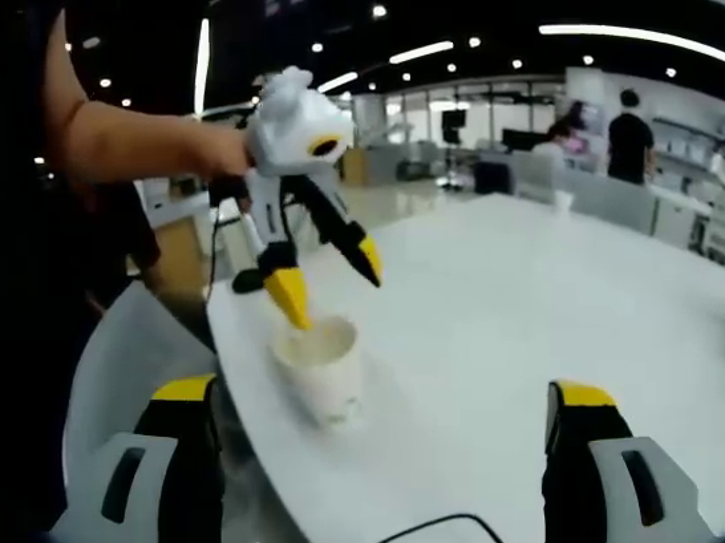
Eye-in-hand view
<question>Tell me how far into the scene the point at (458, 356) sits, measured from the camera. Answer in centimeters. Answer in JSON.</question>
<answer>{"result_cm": 34.6}</answer>
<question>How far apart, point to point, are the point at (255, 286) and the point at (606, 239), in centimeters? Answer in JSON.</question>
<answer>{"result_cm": 100.2}</answer>
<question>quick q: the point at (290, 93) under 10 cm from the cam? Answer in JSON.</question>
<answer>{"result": false}</answer>
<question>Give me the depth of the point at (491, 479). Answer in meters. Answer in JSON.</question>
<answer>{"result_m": 0.186}</answer>
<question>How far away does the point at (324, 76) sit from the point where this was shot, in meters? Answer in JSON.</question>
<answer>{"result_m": 4.923}</answer>
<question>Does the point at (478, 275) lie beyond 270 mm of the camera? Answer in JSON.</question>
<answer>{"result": true}</answer>
